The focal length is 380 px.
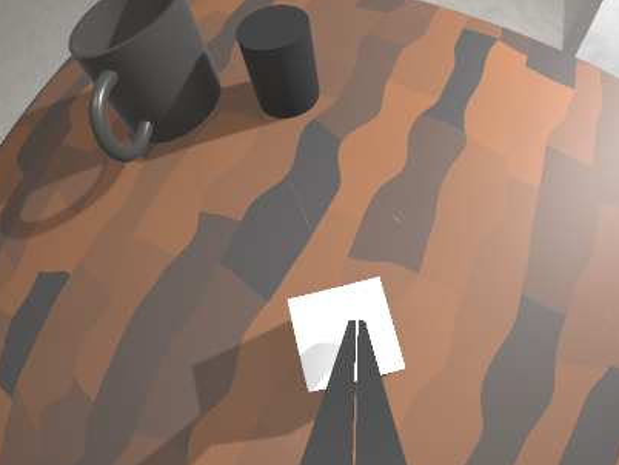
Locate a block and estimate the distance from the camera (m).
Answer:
(330, 322), 0.143 m

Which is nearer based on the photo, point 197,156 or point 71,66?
point 197,156

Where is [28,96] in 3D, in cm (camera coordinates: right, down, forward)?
(-155.9, -69.3, 159.1)

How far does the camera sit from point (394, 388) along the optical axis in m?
0.164

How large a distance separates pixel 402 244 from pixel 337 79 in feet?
0.393

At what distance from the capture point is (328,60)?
24.3 cm

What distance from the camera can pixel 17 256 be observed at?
22.2cm

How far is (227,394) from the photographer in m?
0.173

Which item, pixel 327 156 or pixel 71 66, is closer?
pixel 327 156

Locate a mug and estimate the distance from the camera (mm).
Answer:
[145, 66], 177 mm

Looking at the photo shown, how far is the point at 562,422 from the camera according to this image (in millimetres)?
142

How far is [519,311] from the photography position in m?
0.167

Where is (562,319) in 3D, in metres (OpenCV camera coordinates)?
(0.128, 0.047, 0.161)

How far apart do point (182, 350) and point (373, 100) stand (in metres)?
0.182

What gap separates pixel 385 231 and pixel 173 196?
0.126 m

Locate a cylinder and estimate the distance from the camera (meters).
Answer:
(281, 59), 0.182 meters

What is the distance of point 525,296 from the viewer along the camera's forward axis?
0.553 ft

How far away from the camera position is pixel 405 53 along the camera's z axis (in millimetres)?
237

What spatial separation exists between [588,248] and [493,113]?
0.338 ft
